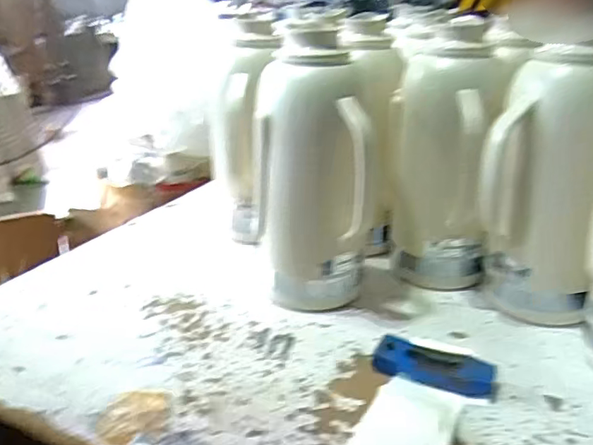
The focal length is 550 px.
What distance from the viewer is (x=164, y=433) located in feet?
1.861

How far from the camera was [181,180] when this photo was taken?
5.551 ft

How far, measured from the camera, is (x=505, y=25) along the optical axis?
0.864m

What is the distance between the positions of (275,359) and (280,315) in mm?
102

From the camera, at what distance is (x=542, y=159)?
0.675 m

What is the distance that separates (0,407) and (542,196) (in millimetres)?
676

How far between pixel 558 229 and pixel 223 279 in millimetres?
493

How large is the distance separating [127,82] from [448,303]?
4.337 feet

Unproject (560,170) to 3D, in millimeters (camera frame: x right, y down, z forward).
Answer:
(322, -63, 673)

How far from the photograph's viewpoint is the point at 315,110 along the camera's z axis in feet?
2.270

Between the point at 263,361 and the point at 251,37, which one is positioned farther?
the point at 251,37

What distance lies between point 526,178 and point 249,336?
1.338 feet

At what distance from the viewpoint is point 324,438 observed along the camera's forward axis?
56.3 cm

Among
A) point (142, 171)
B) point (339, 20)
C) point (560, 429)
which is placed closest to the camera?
point (560, 429)

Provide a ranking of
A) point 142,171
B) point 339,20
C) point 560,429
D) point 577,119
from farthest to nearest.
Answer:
point 142,171, point 339,20, point 577,119, point 560,429

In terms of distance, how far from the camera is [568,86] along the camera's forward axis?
64.0 centimetres

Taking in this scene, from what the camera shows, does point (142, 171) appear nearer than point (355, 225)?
No

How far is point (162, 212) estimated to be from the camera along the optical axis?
3.555ft

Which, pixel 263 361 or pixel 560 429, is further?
pixel 263 361

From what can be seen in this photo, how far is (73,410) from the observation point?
59.4 cm

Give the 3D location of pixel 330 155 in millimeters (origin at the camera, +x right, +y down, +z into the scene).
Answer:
(43, -86, 706)

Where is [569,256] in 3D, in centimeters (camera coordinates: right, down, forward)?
(34.0, 4.3, 68.7)

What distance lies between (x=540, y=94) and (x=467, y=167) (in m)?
0.119
